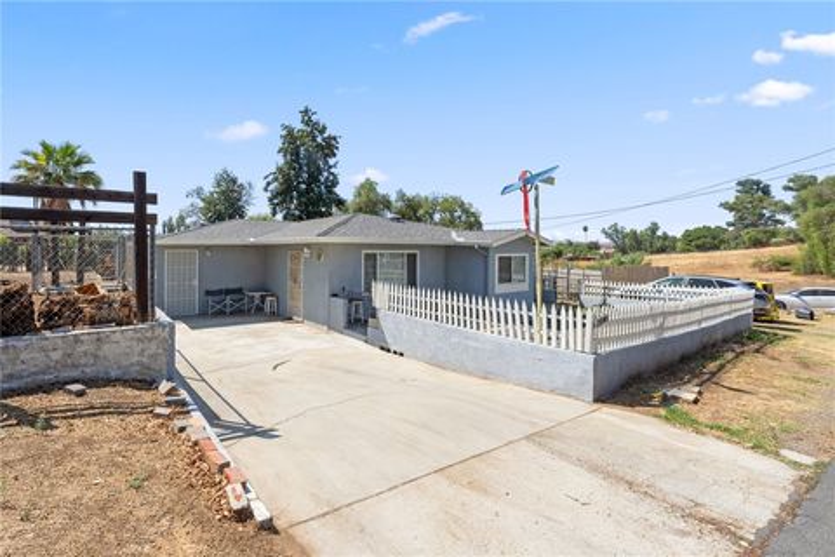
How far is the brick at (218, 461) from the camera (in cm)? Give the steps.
Edge pixels: (203, 452), (223, 470)
Physical span ≈ 22.2 cm
Span in the image = √((223 - 203)² + (470 - 452)²) = 27 px
Focal length ≈ 480 px
Distance from the camera = focal length · physical span / span in the image = 480 · 22.2 / 27 = 394.7 cm
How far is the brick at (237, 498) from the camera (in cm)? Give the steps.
Edge pixels: (233, 483), (242, 517)
Physical span ≈ 26.0 cm
Span in the image = √((242 - 233)² + (517 - 483)²) = 35 px
Distance from the camera = focal length · physical span / span in the image = 480 · 26.0 / 35 = 356.6 cm
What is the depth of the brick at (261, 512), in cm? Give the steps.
Edge pixels: (257, 498), (267, 530)
Physical span ≈ 24.5 cm
Span in the image = √((267 - 257)² + (530 - 498)²) = 34 px
Distance from the camera = focal length · physical span / span in the image = 480 · 24.5 / 34 = 345.9 cm
